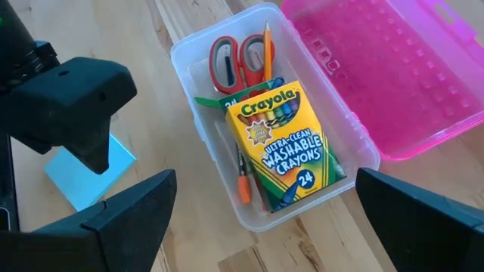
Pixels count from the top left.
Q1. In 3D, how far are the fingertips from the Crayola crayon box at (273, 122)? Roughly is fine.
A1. About 11 centimetres straight-line.

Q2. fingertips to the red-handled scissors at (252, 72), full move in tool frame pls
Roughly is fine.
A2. 0 centimetres to the left, 3 centimetres up and 17 centimetres forward.

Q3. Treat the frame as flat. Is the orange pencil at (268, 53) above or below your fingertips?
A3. In the frame, the orange pencil at (268, 53) is above the fingertips.

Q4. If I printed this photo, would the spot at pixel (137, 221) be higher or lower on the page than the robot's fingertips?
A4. In the photo, the spot at pixel (137, 221) appears lower than the robot's fingertips.

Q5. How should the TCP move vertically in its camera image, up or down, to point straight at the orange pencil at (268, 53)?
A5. Up from the camera's view.

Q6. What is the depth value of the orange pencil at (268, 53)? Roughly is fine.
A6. Somewhere near 26 centimetres.

